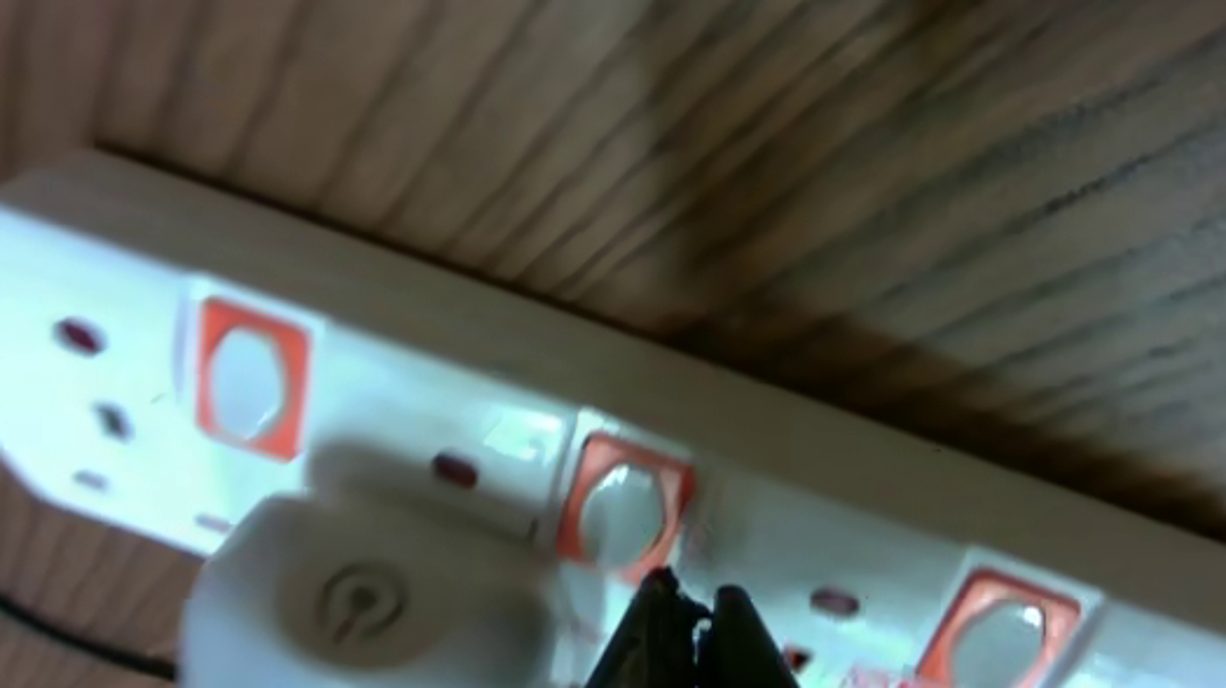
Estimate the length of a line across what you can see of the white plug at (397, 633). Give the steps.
Physical size ≈ 4.8 cm
Edges: (186, 633), (555, 633)
Apparent size = 555 - 186 = 369 px
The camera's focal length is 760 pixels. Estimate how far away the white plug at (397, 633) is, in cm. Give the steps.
Distance from the camera = focal length * physical size / apparent size = 760 * 4.8 / 369 = 9.9 cm
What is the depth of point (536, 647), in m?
0.102
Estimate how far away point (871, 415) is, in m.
0.113
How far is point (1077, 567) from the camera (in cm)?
9.9
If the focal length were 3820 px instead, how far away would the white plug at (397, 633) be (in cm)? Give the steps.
Distance from the camera = focal length * physical size / apparent size = 3820 * 4.8 / 369 = 49.7 cm
